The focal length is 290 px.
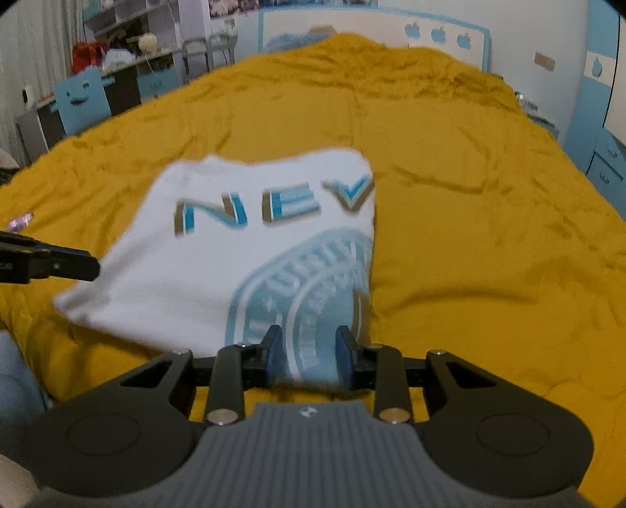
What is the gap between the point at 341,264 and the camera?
0.692 ft

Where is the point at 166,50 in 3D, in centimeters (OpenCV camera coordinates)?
(-104.2, -154.6, 150.0)

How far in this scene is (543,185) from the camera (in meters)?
0.41

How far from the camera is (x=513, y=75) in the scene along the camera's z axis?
1361 mm

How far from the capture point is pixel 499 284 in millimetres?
223

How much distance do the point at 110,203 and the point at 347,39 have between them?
5.146 feet

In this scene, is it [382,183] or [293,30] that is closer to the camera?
[382,183]

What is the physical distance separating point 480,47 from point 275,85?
150.2cm

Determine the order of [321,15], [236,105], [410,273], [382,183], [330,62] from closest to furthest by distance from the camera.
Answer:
[410,273]
[382,183]
[236,105]
[330,62]
[321,15]

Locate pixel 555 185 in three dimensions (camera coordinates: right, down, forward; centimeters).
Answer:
(49.6, -15.7, 41.8)

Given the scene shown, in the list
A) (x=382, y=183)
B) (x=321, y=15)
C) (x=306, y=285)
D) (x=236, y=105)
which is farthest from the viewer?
(x=321, y=15)

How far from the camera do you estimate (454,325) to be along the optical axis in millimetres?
199

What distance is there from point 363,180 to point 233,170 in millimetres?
172

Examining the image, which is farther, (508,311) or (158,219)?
(158,219)

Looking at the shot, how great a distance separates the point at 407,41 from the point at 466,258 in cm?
194.3

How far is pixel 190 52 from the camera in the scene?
60.24 inches

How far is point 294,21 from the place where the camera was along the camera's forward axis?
1.54 metres

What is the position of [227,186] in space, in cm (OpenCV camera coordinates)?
(-9.6, -8.9, 32.1)

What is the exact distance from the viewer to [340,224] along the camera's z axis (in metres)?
0.25

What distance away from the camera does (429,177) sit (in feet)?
1.34

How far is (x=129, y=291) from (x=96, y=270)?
0.123 feet

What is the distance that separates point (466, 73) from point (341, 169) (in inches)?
54.33

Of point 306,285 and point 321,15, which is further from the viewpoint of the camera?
point 321,15
